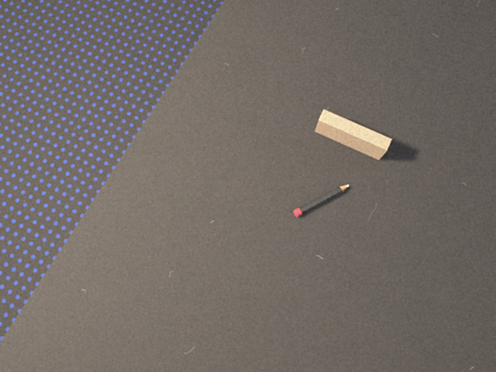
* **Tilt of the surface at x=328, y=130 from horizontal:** 90 deg
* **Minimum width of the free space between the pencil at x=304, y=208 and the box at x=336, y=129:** 55mm
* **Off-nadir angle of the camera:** 14 deg
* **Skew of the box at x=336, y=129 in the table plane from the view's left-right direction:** 26 deg
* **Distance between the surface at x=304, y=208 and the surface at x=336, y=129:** 119mm
